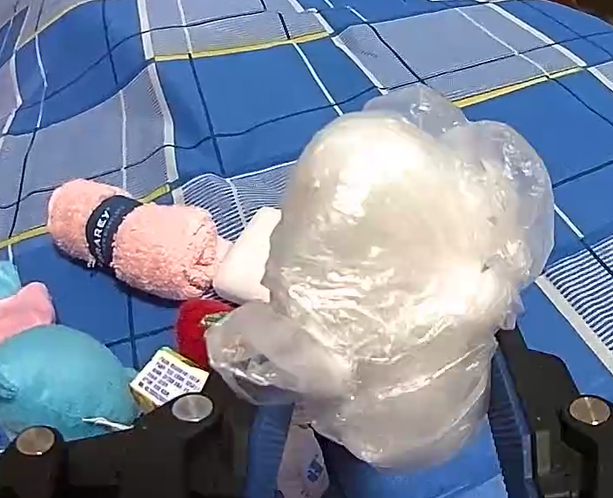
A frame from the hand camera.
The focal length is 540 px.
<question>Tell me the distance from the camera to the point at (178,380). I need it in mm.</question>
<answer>about 199 mm</answer>
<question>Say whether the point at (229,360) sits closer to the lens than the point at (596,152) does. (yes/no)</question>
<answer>yes</answer>
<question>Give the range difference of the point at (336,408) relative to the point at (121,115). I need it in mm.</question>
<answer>about -348 mm</answer>
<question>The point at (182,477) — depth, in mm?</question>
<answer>about 69 mm</answer>
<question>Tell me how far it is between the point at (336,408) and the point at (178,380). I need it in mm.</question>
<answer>about 124 mm</answer>
